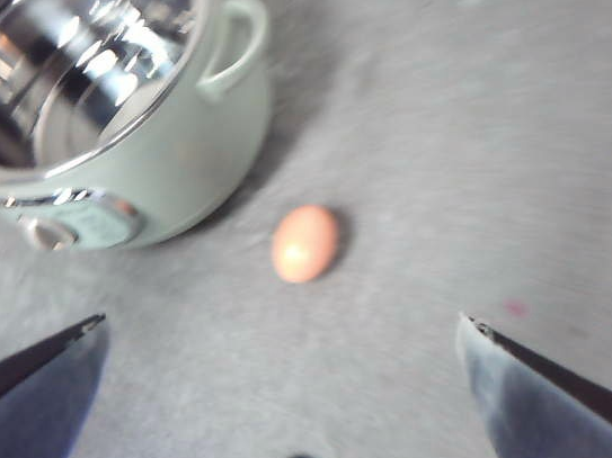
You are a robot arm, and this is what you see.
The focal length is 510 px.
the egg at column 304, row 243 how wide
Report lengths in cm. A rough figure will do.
Approximately 5cm.
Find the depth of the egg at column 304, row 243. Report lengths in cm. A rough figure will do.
35cm.
